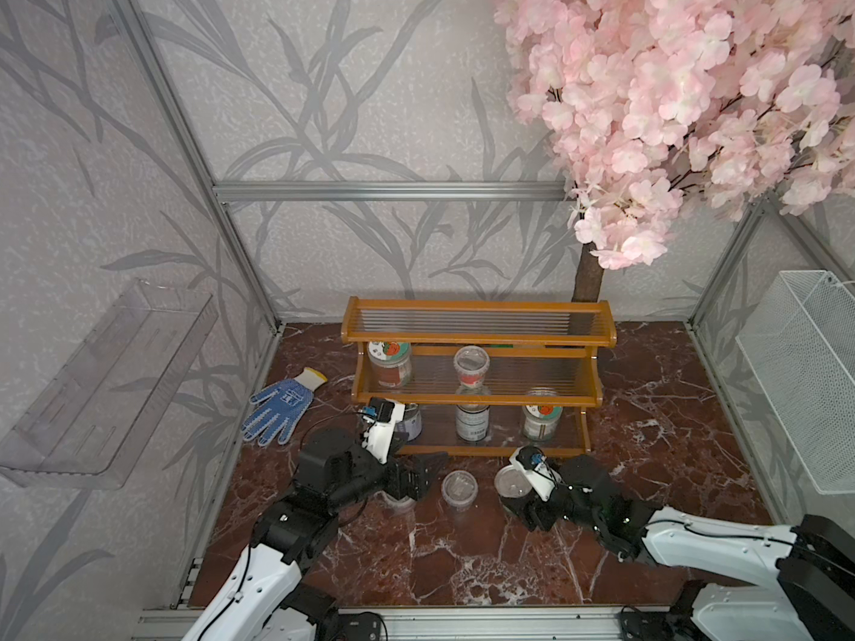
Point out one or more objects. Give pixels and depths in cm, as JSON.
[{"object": "orange wooden three-tier shelf", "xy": [472, 378], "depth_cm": 87.3}, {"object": "clear seed jar", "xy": [384, 508], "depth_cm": 89.8}, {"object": "clear seed jar", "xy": [460, 488], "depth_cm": 86.5}, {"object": "jar with red green lid", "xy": [391, 361], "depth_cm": 84.3}, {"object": "pink blossom tree crown", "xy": [633, 143], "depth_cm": 51.6}, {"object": "blue white work glove", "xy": [280, 406], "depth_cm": 105.5}]
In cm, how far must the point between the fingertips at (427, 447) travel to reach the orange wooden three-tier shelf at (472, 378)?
18.5
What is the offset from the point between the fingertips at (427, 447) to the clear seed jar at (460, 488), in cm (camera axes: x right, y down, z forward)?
5.3, 10.5, 12.0
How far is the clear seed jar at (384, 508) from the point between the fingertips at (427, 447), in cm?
23.9
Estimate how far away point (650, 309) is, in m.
1.262
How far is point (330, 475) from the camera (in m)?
0.571
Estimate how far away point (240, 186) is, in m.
0.955
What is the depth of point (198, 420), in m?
0.945
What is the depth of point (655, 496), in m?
0.916
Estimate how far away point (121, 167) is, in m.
0.735
